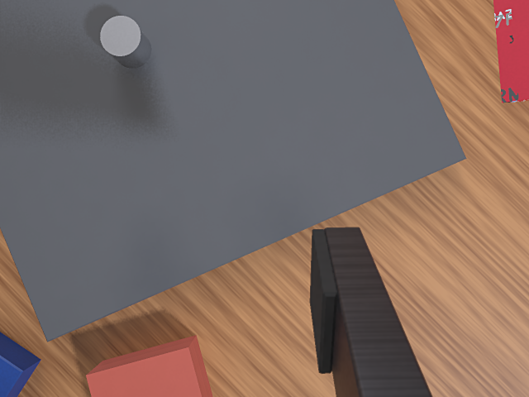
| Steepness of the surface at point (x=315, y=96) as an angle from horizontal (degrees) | 0 |
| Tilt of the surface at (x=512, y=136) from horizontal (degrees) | 0 |
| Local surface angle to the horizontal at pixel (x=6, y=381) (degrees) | 0 |
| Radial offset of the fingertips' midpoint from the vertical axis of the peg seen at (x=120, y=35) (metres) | 0.07 |
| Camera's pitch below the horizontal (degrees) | 88 |
